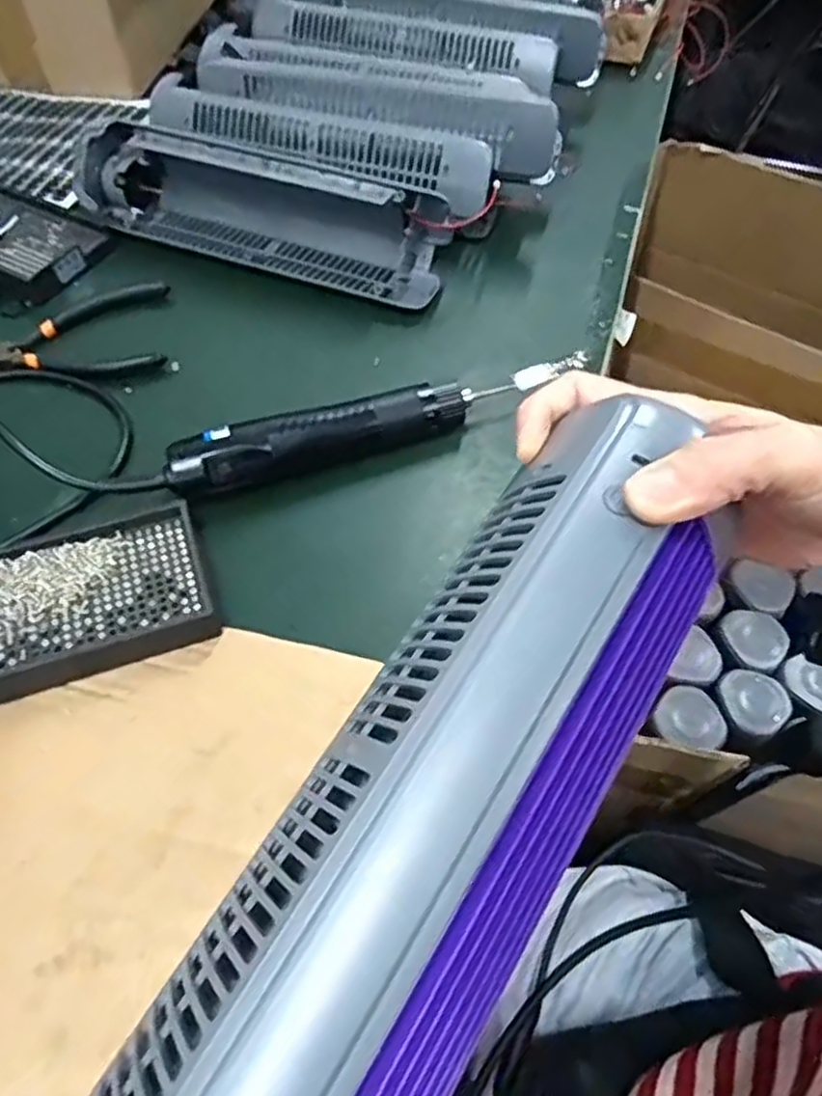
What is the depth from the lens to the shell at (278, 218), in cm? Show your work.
Edges: (76, 159), (433, 258)
Real span parallel to the image plane ≈ 30.1 cm
Apparent span = √((433 - 76)² + (258 - 159)²) = 370 px
Focal length ≈ 730 px
Depth = focal length × real span / apparent span = 730 × 30.1 / 370 = 59.4 cm
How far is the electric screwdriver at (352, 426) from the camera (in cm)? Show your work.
Edges: (164, 469), (585, 364)
Real span parallel to the image plane ≈ 28.8 cm
Apparent span = √((585 - 164)² + (469 - 364)²) = 434 px
Depth = focal length × real span / apparent span = 730 × 28.8 / 434 = 48.4 cm
